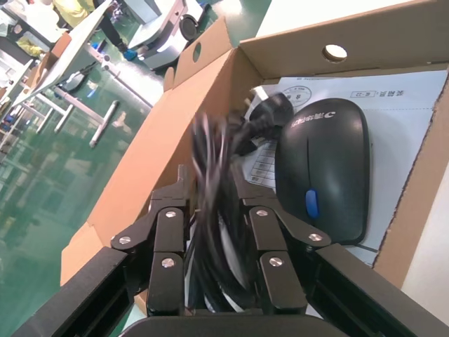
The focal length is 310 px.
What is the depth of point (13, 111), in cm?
503.1
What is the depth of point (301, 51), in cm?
25.3
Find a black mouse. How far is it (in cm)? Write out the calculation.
Pixel: (322, 164)
Edge pixels: (275, 171), (369, 171)
Size in pixels = 369 - 275 = 94 px
Real size ≈ 5.9 cm
Distance from the camera = focal length × real size / size in pixels = 310 × 5.9 / 94 = 19.5 cm
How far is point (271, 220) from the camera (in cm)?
11.6
